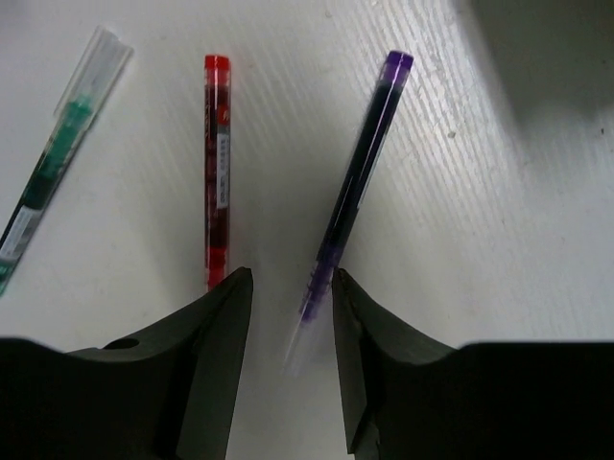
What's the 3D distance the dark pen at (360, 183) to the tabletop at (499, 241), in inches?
2.4 inches
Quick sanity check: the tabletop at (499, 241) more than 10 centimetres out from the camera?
yes
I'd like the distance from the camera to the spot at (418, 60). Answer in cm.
13.8 centimetres
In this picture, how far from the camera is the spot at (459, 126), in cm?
14.3 centimetres
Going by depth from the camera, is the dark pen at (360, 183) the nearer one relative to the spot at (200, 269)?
yes
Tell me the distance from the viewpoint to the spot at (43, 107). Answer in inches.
6.2 inches
